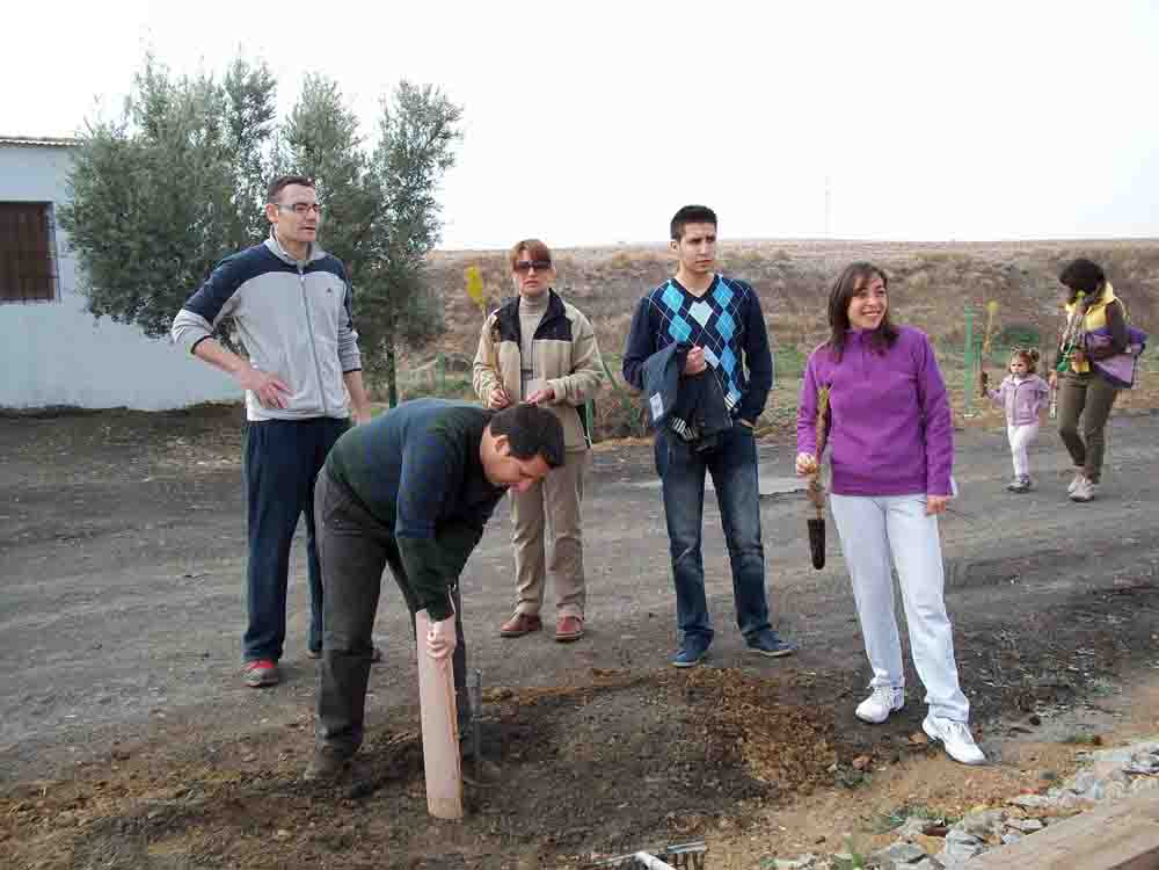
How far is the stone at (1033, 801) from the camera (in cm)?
428.1
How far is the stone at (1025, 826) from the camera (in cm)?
407.6
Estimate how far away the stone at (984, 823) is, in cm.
409.4
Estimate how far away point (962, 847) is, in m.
3.91
